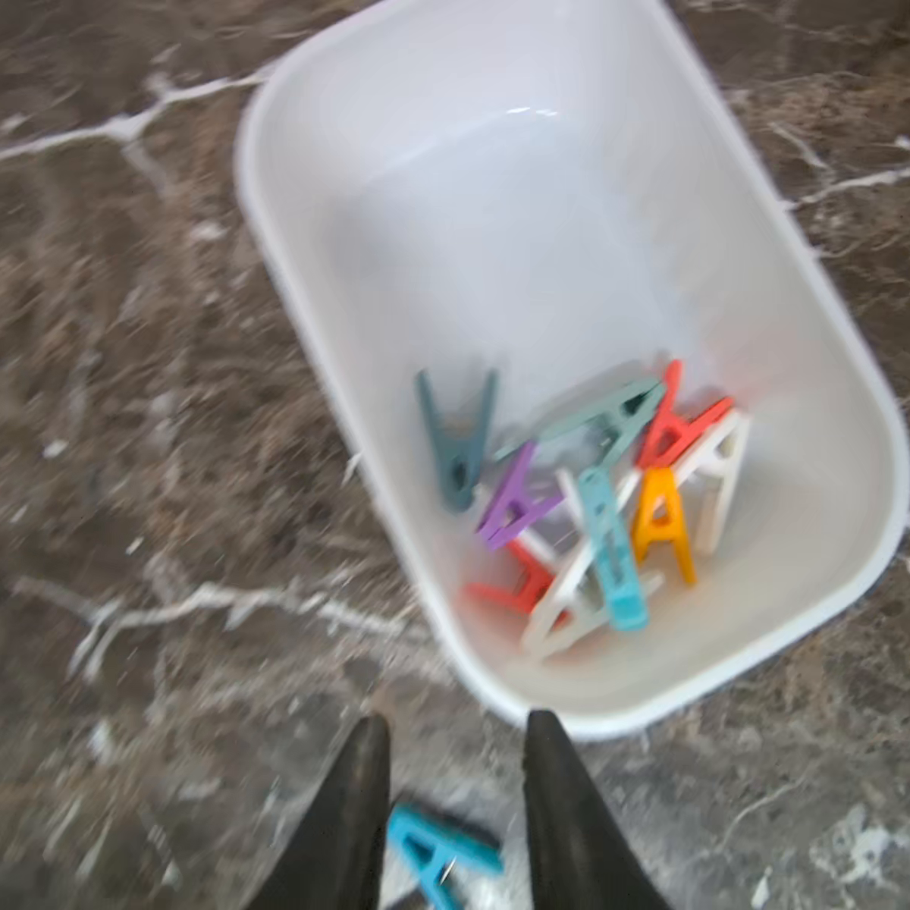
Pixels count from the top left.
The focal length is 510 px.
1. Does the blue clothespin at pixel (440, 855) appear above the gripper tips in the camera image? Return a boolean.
false
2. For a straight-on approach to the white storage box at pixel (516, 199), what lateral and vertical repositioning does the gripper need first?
0.027 meters to the right, 0.080 meters up
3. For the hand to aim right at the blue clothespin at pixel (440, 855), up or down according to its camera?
down
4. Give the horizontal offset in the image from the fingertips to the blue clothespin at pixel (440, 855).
0.006 meters to the left
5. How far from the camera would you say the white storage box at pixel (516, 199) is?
around 0.243 meters
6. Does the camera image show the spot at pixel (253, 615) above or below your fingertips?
above
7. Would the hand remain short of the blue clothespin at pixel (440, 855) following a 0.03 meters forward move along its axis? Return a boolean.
true
